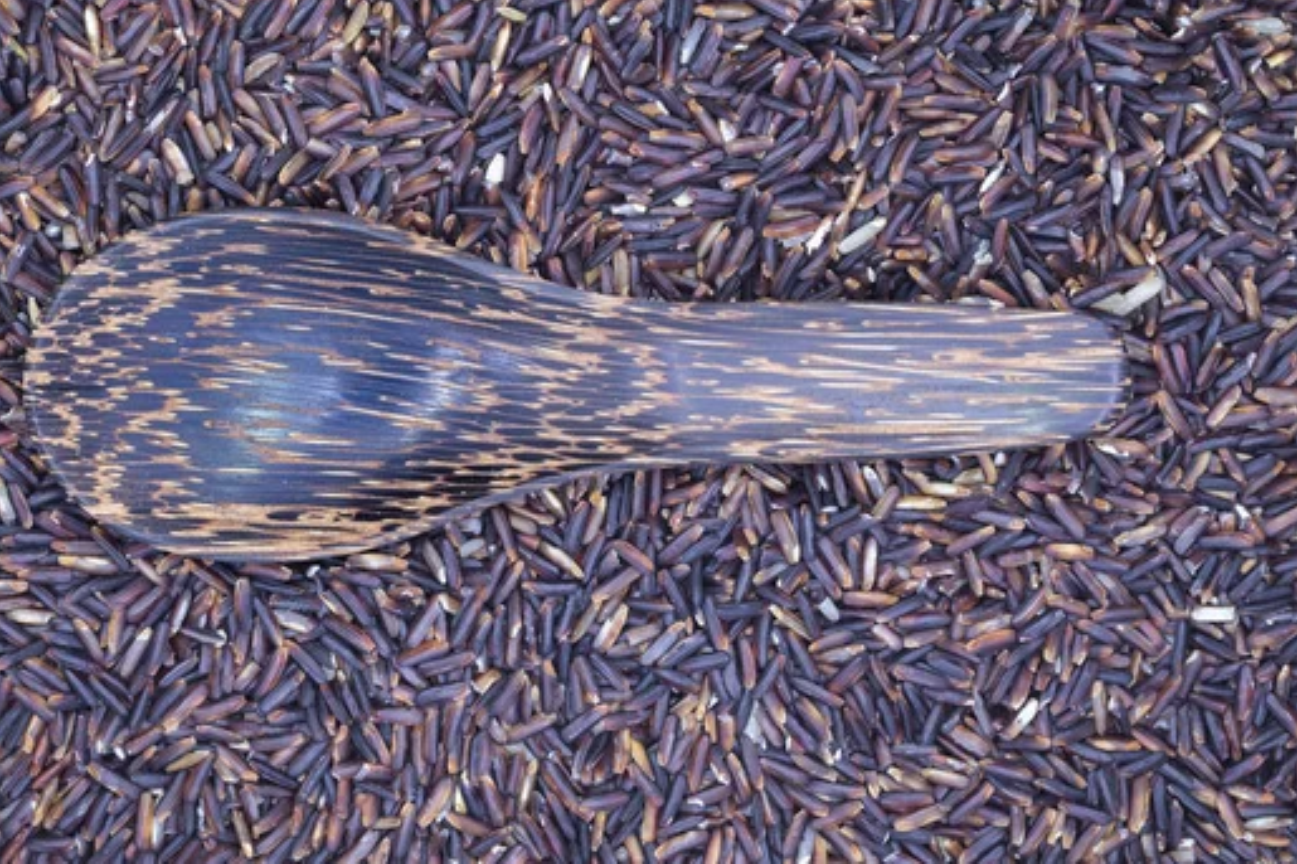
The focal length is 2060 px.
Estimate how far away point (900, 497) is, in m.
0.290
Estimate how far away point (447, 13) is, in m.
0.288
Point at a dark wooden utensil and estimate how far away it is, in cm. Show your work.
Position in the image: (479, 384)
Edges: (33, 384), (1121, 376)
Size in the image = sqrt((1121 - 33)^2 + (384 - 376)^2) = 1088 px
True size ≈ 14.5 cm
Distance from the camera = focal length * true size / size in the image = 2060 * 14.5 / 1088 = 27.5 cm
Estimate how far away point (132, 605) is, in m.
0.287
